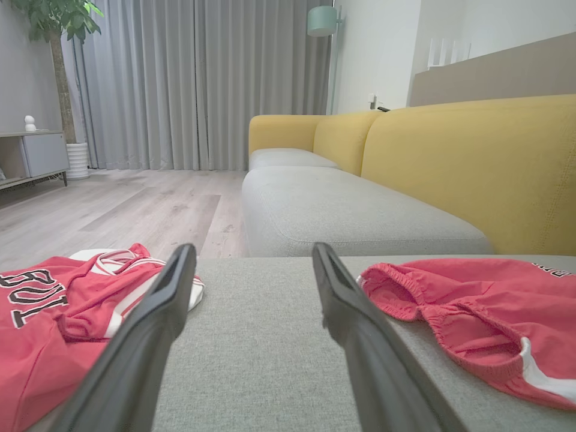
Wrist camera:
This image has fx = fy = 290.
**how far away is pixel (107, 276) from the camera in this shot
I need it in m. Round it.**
0.35m.

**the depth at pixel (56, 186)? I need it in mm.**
2437mm.

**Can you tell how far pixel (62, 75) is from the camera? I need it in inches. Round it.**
101in.

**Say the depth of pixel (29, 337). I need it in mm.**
188mm.

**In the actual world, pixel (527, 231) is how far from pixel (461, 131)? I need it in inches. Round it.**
15in.

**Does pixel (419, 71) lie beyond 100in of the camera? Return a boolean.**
False

